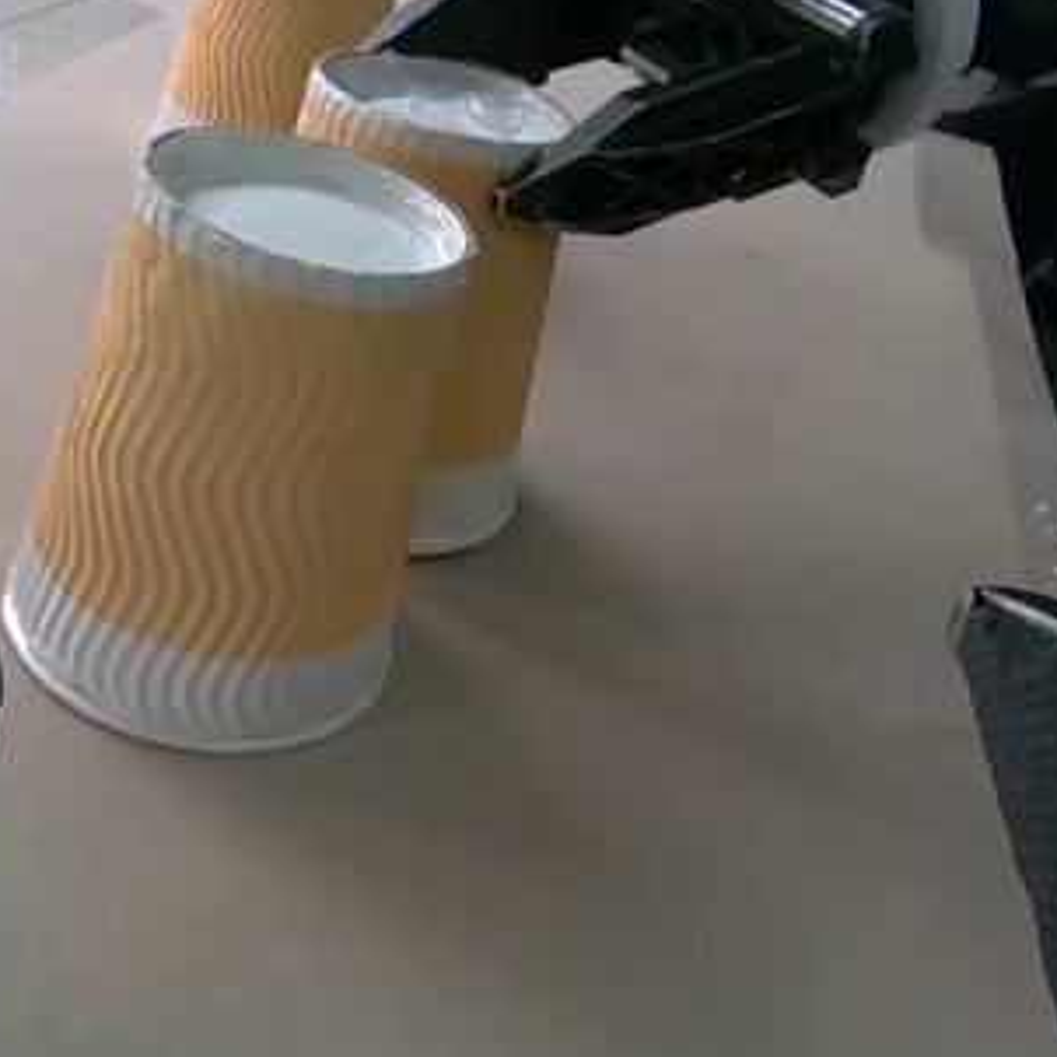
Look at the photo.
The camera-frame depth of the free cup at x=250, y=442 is 202 millimeters.
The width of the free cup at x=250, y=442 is 57 millimeters.
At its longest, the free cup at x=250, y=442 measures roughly 101 millimeters.
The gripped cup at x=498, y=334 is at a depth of 270 millimeters.
